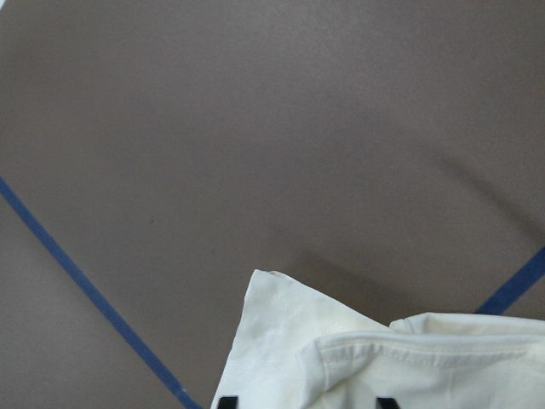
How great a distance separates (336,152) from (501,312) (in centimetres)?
12.3

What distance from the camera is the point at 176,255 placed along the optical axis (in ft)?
0.88

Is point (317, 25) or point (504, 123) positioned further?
point (317, 25)

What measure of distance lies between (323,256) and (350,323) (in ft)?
0.14

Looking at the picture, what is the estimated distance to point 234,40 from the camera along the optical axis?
0.25 metres

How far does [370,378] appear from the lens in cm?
21.6

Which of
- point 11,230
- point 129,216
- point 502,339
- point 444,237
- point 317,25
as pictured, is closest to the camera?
point 502,339

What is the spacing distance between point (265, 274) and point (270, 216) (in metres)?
0.04

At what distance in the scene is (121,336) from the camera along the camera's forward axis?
0.923 feet

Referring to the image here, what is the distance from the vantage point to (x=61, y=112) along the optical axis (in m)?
0.30

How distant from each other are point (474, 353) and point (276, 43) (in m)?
0.21

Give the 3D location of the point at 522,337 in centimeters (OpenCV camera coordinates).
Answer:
(12.2, 6.6, 19.2)

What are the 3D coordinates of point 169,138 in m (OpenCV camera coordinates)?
(-0.071, -0.044, 0.269)

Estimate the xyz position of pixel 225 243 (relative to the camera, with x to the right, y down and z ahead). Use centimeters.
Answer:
(-3.2, 2.6, 25.7)

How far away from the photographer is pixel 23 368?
0.31 metres

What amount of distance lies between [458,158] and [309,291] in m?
0.11

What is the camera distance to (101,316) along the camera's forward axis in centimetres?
28.6

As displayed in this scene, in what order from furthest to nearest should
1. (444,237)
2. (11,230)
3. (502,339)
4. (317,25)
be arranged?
(11,230), (317,25), (444,237), (502,339)

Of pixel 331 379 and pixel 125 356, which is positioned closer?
pixel 331 379

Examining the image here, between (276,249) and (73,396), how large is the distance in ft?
0.65

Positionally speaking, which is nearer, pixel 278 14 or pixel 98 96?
pixel 278 14

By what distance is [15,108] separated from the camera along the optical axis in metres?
0.31

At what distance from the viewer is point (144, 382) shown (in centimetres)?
27.6
